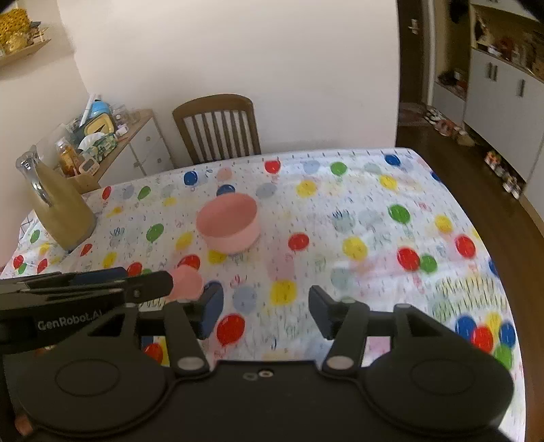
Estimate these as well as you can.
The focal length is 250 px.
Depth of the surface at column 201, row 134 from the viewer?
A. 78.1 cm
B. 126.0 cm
B
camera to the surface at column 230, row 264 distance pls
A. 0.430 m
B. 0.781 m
A
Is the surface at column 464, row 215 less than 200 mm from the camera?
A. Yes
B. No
B
